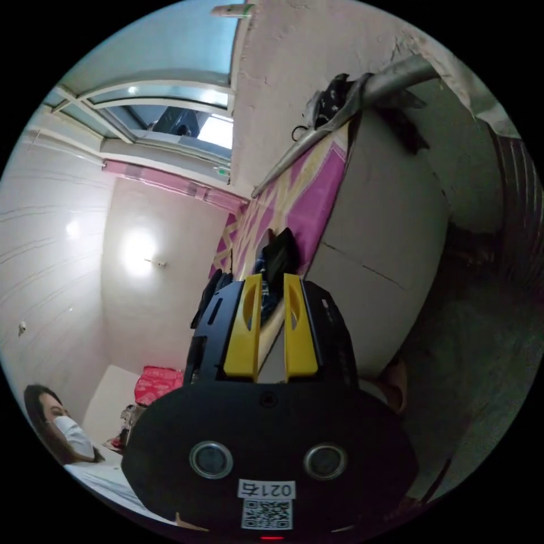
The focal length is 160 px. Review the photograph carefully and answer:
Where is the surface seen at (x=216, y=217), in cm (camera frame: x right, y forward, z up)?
(-85.0, 220.8, 88.6)

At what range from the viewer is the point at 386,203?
0.238 metres

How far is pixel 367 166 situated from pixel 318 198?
0.341 feet

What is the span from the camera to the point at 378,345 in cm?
38.3

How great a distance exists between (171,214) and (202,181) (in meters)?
0.810

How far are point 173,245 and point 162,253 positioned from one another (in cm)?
21.7

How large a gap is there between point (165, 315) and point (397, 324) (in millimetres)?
3070

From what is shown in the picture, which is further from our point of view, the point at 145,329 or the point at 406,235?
the point at 145,329

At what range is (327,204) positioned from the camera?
0.736 ft

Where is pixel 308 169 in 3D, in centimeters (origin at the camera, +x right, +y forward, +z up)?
(8.3, 33.2, 25.8)

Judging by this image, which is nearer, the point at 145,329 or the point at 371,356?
the point at 371,356

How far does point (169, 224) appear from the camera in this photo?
6.709 ft

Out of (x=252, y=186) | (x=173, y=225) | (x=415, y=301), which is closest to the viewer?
(x=415, y=301)

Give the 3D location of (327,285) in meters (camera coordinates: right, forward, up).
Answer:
(0.090, 0.262, -0.014)

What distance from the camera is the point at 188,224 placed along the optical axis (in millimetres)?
2127

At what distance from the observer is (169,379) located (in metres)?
2.433

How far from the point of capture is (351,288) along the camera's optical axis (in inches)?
10.93

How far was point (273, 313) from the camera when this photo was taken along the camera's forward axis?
11.20 inches

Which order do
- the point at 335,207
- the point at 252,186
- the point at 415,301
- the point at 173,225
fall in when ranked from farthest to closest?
the point at 173,225, the point at 252,186, the point at 415,301, the point at 335,207

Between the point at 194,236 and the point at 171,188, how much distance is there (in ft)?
2.526

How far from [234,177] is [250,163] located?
386mm

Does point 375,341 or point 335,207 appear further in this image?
point 375,341

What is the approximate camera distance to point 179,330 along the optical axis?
2.528 meters
